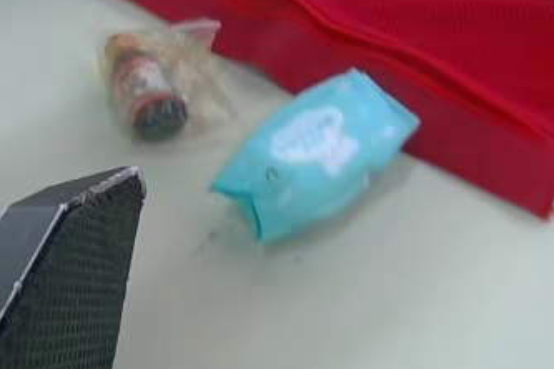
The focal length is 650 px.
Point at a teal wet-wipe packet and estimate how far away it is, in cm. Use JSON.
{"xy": [311, 160], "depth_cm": 27.5}
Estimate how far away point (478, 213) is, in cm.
28.6
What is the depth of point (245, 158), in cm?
27.3
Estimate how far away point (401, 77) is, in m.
0.325
